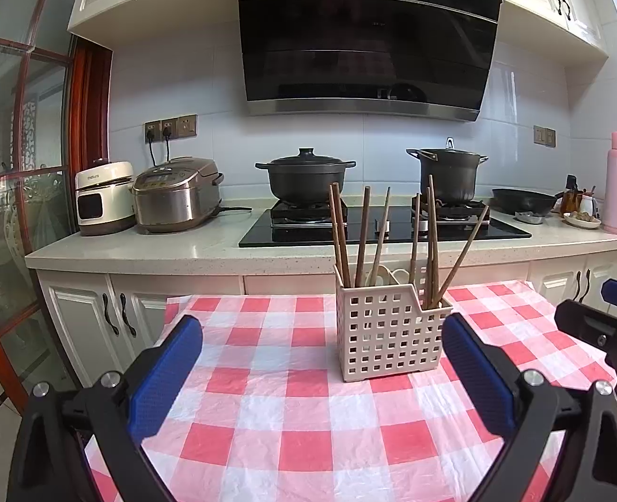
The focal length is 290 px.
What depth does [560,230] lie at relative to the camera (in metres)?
0.715

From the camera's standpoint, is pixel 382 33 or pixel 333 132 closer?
pixel 382 33

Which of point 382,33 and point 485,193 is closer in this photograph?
point 382,33

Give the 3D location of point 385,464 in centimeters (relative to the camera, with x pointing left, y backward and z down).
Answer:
(-7.7, -23.9, 22.6)

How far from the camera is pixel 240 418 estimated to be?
314 millimetres

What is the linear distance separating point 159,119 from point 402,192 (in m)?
1.093

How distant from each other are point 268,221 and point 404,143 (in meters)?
0.651

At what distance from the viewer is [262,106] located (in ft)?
3.150

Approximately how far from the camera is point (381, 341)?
351mm

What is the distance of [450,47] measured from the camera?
2.473 feet

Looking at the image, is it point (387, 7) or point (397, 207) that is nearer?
point (387, 7)

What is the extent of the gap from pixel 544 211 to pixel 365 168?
30.35 inches

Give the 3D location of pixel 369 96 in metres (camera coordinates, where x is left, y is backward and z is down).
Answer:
(-0.215, -0.928, -0.551)

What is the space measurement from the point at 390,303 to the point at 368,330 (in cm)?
4.4

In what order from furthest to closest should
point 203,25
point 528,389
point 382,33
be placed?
point 203,25
point 382,33
point 528,389

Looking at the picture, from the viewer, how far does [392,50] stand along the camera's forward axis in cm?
79.2

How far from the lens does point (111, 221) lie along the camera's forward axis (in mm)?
830

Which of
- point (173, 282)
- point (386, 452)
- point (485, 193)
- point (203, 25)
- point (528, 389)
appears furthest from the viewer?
point (485, 193)

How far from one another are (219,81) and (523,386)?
1274mm

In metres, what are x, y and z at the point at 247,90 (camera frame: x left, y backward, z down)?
(0.221, -0.910, -0.564)

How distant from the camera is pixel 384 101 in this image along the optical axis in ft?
3.080

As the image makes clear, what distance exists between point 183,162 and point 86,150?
26.74 inches

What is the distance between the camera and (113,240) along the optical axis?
0.776 meters
